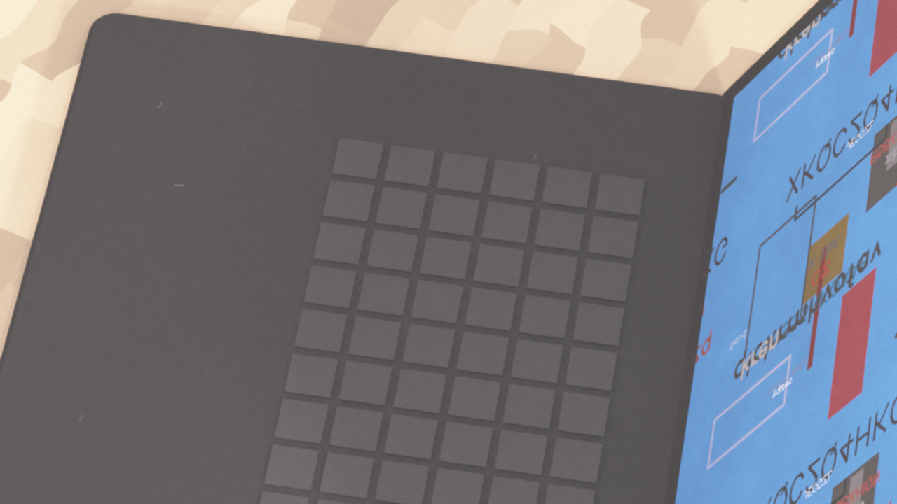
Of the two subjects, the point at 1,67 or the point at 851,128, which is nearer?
the point at 851,128

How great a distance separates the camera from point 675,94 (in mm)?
1431

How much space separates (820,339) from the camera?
49.64 inches

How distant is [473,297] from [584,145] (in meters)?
0.079

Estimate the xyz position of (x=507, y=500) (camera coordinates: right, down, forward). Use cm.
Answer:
(2.0, 8.4, 132.7)

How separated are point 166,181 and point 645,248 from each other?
17.3cm

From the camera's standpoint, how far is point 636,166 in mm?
1411

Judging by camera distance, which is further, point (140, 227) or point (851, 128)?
point (140, 227)

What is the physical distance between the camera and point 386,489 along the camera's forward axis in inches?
52.33

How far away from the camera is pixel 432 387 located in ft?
4.441

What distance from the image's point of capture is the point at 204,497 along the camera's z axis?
4.354ft

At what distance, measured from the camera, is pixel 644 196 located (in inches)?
55.27

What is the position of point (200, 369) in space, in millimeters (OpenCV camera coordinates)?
(-86, 41, 1357)

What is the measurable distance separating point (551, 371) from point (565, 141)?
0.101m

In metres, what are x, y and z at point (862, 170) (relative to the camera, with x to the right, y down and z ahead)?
(0.135, -0.027, 1.284)

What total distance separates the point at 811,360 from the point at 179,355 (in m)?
0.232

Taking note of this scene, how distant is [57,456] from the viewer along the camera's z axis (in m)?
1.335

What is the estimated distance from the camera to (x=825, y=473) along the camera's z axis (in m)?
1.216

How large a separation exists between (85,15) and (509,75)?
16.2 cm

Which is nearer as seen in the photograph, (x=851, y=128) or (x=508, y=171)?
(x=851, y=128)

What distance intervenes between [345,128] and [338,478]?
150mm
